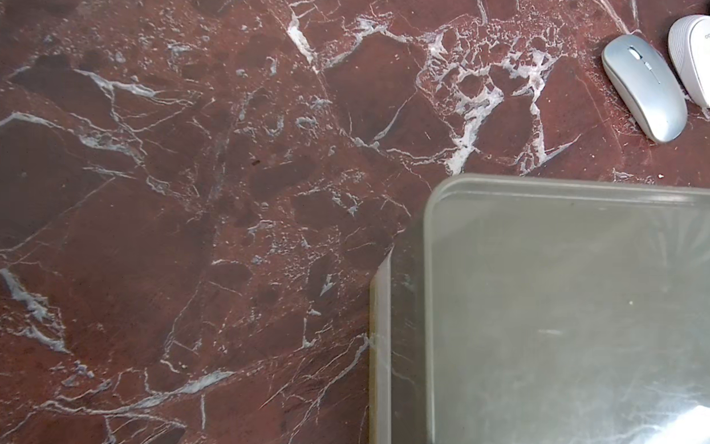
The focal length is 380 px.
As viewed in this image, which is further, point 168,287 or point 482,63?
point 482,63

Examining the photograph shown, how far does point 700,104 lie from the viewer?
0.355 meters

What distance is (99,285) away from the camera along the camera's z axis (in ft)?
1.012

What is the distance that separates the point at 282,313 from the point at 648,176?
0.367 meters

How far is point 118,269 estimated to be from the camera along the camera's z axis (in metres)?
0.311

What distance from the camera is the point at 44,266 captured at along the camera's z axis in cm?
31.0

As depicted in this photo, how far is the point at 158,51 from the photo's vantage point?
1.141 feet

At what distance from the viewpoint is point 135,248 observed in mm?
314

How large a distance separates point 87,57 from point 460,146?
297 mm

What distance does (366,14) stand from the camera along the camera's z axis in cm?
36.3

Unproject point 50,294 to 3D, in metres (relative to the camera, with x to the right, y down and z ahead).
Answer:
(-0.203, 0.048, 0.307)

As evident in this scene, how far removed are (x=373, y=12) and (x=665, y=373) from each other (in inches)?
13.73

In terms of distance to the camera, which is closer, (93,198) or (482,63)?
(93,198)

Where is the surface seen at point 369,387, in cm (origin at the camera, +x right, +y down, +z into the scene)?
(1.3, 12.1, 29.5)

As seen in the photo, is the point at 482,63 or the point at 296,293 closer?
the point at 296,293

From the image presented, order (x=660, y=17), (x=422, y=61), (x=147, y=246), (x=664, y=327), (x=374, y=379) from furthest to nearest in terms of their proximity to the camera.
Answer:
(x=660, y=17), (x=422, y=61), (x=147, y=246), (x=374, y=379), (x=664, y=327)

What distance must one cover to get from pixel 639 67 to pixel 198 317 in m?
0.443

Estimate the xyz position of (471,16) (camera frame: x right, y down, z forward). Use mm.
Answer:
(116, -186, 369)

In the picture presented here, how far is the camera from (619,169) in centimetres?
34.2

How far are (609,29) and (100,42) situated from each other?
0.464 m

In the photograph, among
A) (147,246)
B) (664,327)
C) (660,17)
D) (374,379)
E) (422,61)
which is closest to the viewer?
(664,327)

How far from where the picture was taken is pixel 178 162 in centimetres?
32.9

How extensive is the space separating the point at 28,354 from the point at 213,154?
6.80 inches
